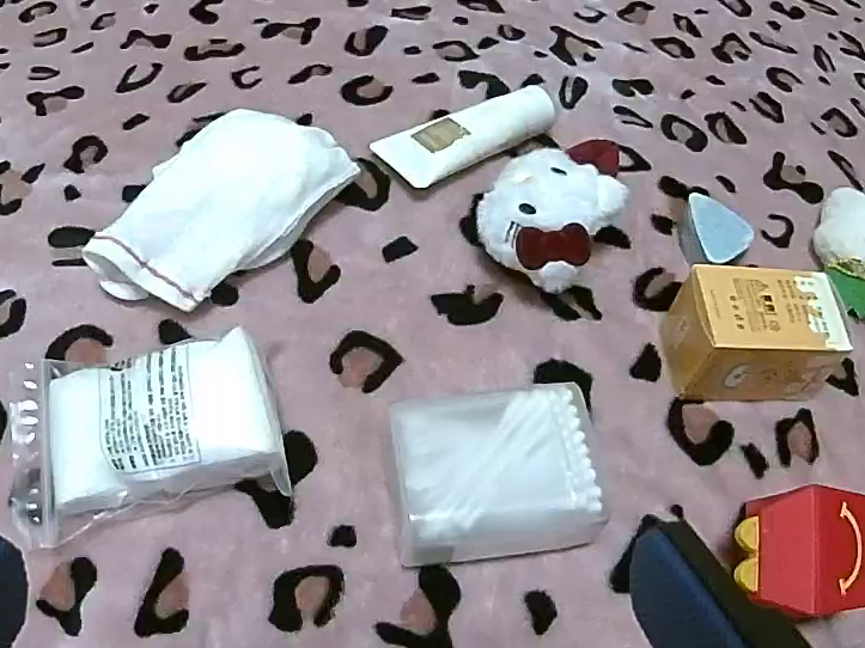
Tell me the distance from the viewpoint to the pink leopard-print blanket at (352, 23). 48.6 cm
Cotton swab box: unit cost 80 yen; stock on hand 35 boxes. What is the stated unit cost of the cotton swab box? The stated unit cost of the cotton swab box is 80 yen.
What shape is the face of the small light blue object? The face of the light blue object is a triangle with rounded corners.
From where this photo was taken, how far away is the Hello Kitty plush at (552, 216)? 31.9 cm
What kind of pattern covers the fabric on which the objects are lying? The fabric is covered with a leopard-print pattern of dark, irregular spots.
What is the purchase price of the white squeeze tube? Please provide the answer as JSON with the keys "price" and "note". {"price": null, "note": "The purchase price cannot be determined from the photo."}
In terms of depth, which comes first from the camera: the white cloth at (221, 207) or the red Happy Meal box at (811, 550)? The red Happy Meal box
